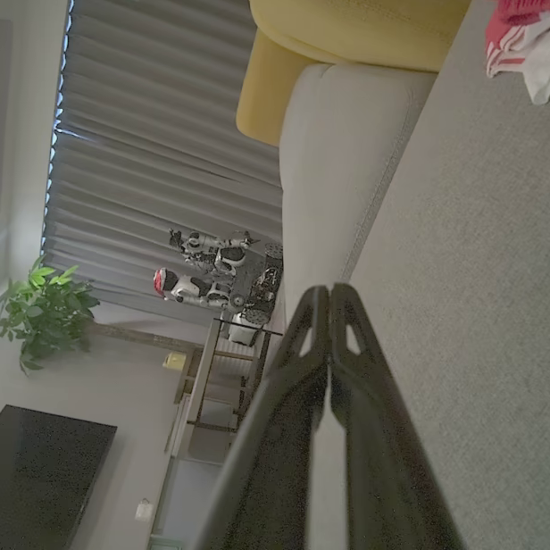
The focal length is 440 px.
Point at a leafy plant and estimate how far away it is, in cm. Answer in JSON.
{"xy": [45, 312], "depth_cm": 336.2}
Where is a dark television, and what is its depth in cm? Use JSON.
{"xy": [9, 506], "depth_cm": 233.9}
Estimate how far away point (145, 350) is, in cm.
379.4
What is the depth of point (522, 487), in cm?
17.8
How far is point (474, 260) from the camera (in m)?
0.244
